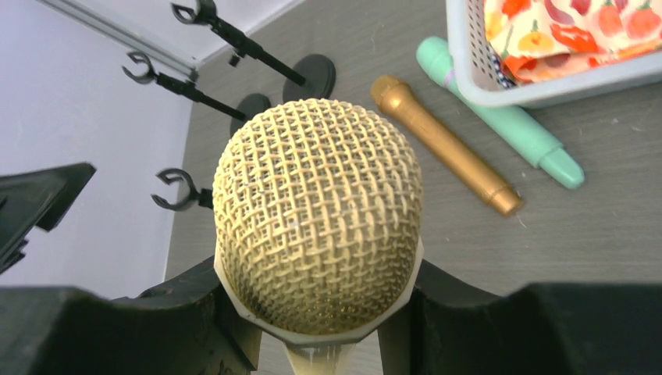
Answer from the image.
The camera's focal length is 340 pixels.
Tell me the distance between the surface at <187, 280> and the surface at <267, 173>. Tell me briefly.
About 3.6 centimeters.
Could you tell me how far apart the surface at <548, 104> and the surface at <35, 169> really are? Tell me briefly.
Just about 86.5 centimeters.
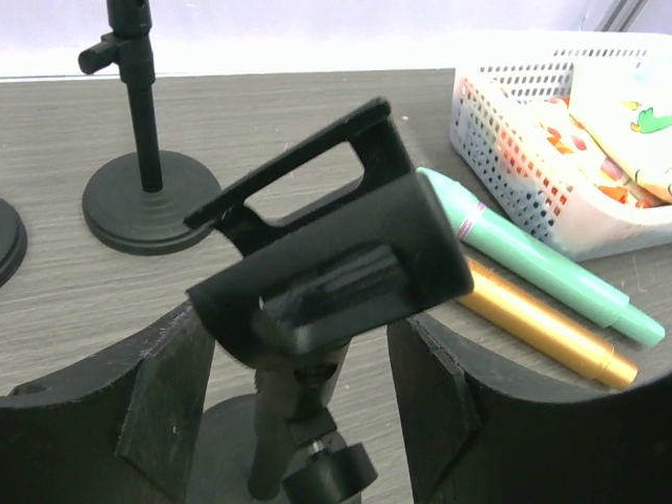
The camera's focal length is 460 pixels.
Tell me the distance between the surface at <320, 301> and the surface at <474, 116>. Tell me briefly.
About 41.1 centimeters.
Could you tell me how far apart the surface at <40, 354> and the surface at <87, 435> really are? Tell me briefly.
Just about 26.4 centimeters.
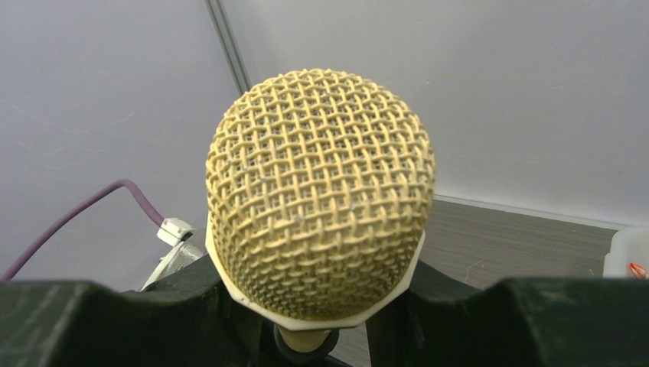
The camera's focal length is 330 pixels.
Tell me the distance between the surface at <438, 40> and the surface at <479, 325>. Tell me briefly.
About 58.8 centimeters.
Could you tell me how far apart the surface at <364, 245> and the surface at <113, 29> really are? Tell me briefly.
Just about 75.2 centimeters.
